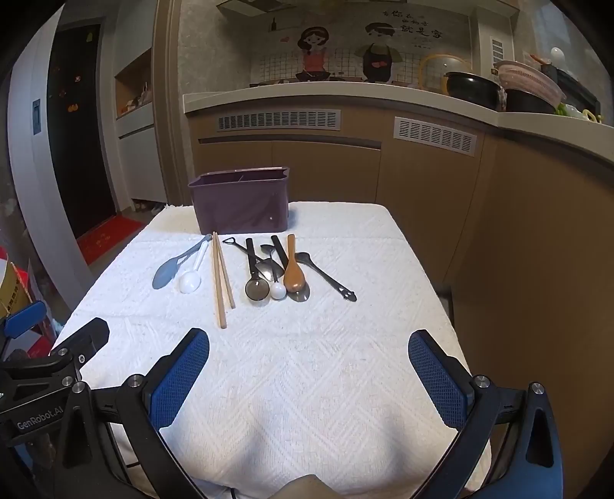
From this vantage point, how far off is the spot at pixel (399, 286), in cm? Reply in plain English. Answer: The spot at pixel (399, 286) sits 32.3 centimeters from the camera.
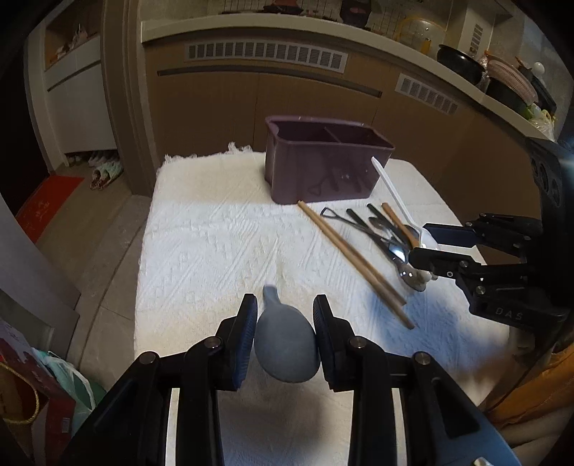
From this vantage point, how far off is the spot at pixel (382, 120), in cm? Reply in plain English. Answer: The spot at pixel (382, 120) sits 67.9 centimeters from the camera.
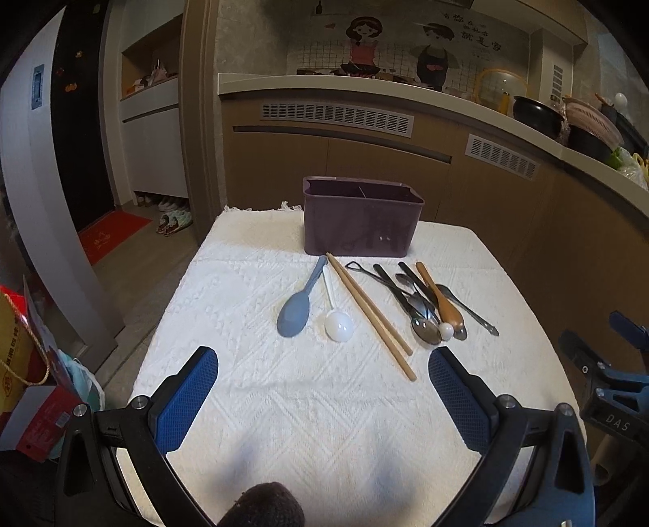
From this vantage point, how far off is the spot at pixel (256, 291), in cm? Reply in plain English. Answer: The spot at pixel (256, 291) sits 33.2 centimeters from the camera.
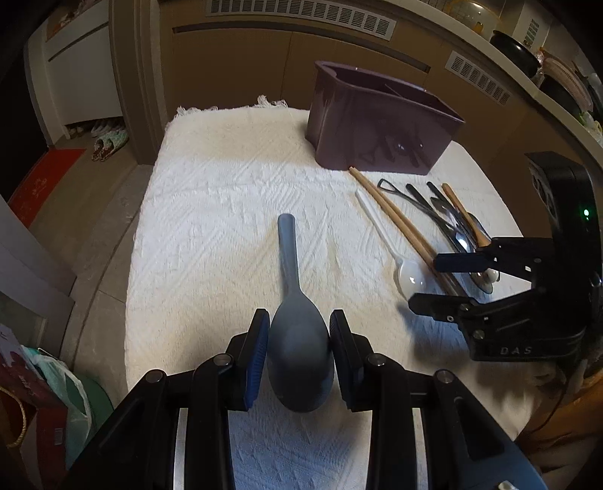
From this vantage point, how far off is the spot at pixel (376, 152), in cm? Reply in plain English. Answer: The spot at pixel (376, 152) sits 23.5 centimeters from the camera.
